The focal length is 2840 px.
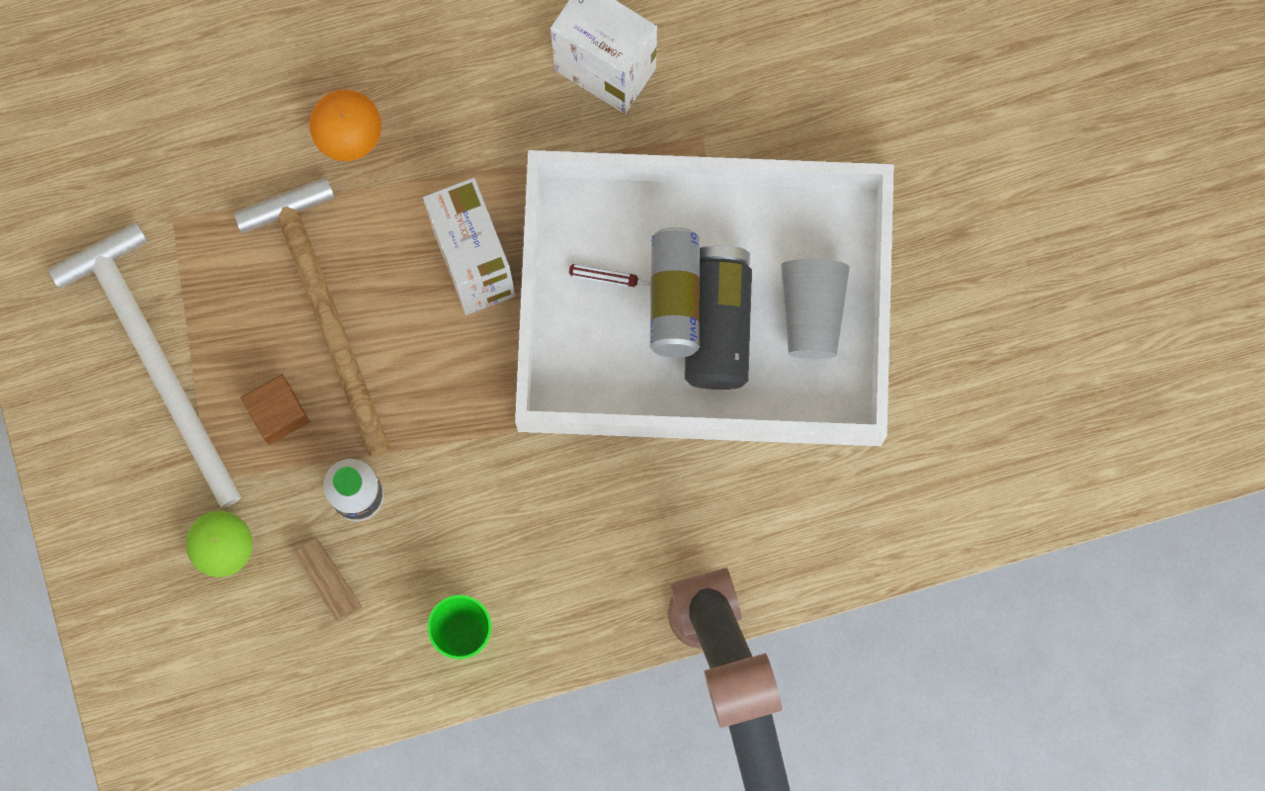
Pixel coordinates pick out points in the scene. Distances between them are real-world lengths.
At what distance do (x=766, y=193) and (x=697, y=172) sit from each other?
93mm

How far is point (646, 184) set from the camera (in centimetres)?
317.1

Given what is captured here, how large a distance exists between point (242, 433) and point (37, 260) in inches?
12.00

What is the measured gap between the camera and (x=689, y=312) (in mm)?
3042

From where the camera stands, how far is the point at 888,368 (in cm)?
314.1

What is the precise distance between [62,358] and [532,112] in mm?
590

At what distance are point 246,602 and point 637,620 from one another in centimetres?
42.8

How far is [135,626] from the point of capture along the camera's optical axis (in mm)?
3094

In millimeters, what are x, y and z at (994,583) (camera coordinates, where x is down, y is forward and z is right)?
(252, 3805, 486)

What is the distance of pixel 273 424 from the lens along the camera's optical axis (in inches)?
121.11

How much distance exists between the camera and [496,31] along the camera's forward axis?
3207 mm

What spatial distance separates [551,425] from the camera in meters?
3.08

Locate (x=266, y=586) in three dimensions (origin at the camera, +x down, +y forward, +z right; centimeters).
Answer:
(20.9, 310.1, -40.0)

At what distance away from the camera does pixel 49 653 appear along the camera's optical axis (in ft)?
12.44
